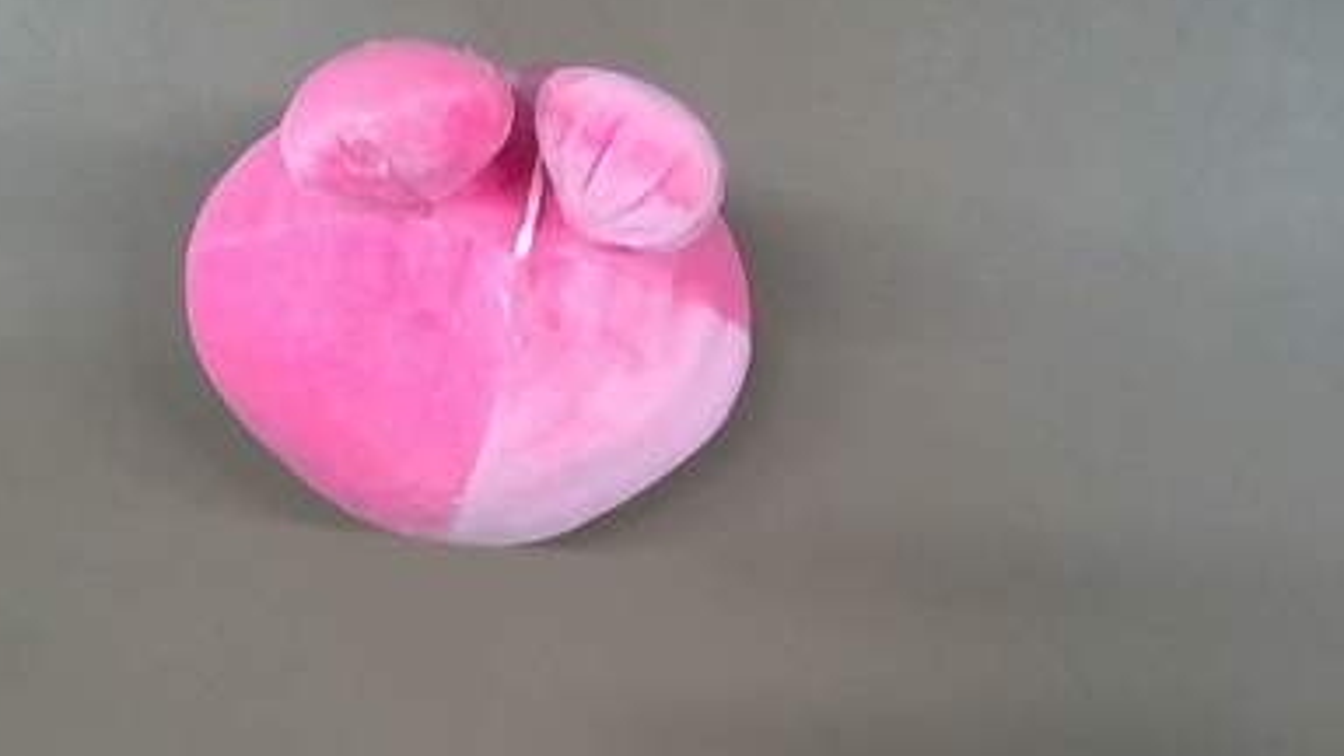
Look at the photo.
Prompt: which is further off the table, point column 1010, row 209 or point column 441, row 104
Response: It's point column 441, row 104.

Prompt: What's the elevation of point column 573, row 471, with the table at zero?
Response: It's 12 centimeters up.

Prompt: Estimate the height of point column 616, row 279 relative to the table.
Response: Its height is 14 centimeters.

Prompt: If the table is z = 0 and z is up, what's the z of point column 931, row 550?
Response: Its height is 0 centimeters.

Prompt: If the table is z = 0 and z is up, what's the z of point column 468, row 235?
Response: It's 15 centimeters up.

